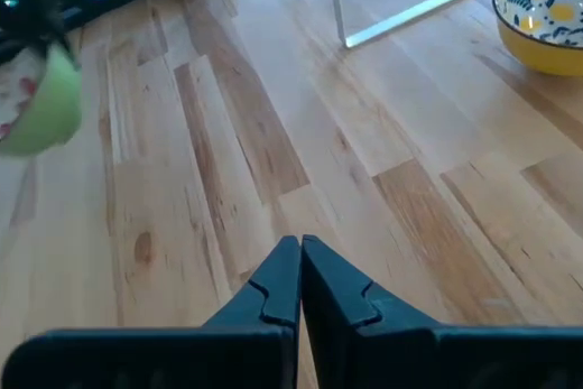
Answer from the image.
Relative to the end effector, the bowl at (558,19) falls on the right.
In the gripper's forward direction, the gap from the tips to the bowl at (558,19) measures 0.229 m.
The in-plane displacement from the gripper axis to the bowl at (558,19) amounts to 0.226 m to the right and 0.081 m up.
